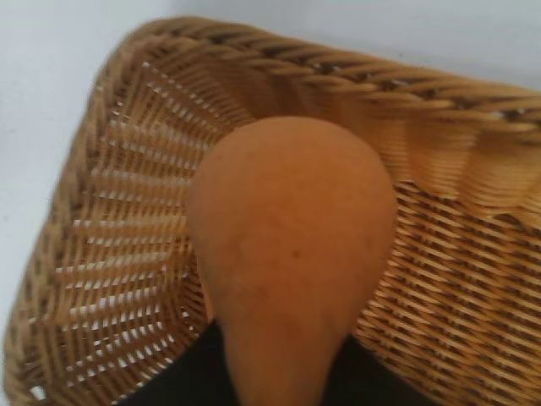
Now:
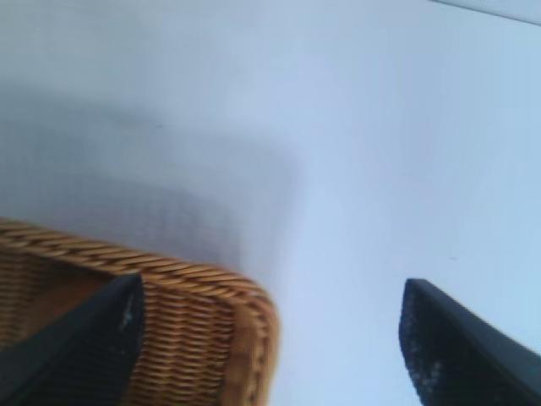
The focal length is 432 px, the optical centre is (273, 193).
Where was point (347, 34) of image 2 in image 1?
out of view
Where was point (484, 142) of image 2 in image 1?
out of view
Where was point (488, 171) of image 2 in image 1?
out of view
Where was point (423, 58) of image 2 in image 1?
out of view
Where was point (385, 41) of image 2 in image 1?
out of view
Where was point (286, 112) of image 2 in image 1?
out of view
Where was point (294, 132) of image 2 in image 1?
out of view
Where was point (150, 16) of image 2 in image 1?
out of view
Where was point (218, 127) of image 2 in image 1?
out of view
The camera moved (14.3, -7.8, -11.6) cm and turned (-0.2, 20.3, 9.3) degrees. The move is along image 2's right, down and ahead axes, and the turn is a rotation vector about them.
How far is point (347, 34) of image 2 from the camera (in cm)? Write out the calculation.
In image 1: out of view, so can't triangulate
Depth ~ 35.2 cm
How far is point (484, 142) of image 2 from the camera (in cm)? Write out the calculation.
In image 1: out of view, so can't triangulate
Depth ~ 34.8 cm
